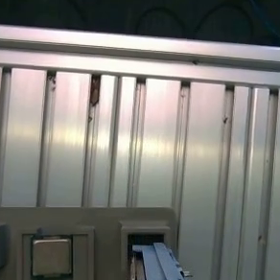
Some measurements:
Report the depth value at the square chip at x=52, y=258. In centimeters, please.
32.0 centimeters
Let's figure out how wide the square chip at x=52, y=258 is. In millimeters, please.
32 millimeters
